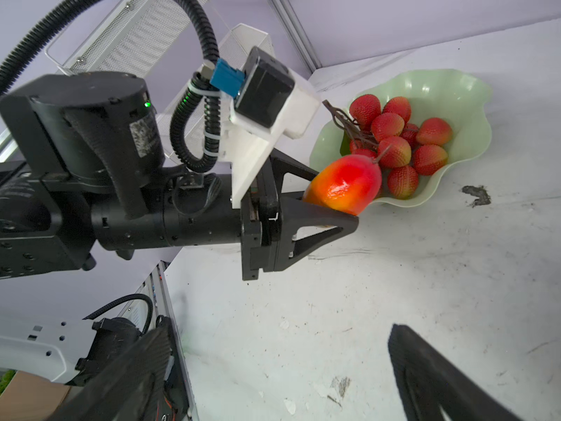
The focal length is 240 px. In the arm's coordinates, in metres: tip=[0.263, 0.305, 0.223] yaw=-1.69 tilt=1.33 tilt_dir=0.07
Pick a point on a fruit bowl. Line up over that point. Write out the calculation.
Fruit bowl: pixel (447, 94)
Spot straight below the gripper: (413, 405)
Gap right in the picture ≈ 0.169 m
Gap up in the picture ≈ 0.277 m
Picture right, in the arm's axes = (cos(yaw), sin(yaw)) = (cos(-1.69), sin(-1.69)) = (-0.119, -0.993)
Picture up, in the arm's axes = (-sin(yaw), cos(yaw)) = (0.993, -0.119)
Move = gap right × picture right + gap up × picture up = 0.169 × (-0.119, -0.993) + 0.277 × (0.993, -0.119) = (0.255, -0.201) m
New position = tip + move = (0.263, 0.305) + (0.255, -0.201) = (0.518, 0.104) m
Length of the move = √(0.255² + (-0.201)²) = 0.325 m
Lined up already (within 0.02 m)? 0.325 ≥ 0.02, so no
